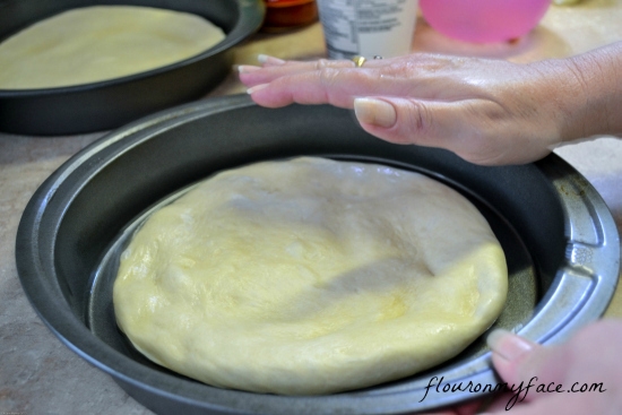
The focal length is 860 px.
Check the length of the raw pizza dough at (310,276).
About 0.180 metres
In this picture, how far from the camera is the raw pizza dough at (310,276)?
About 0.399 metres
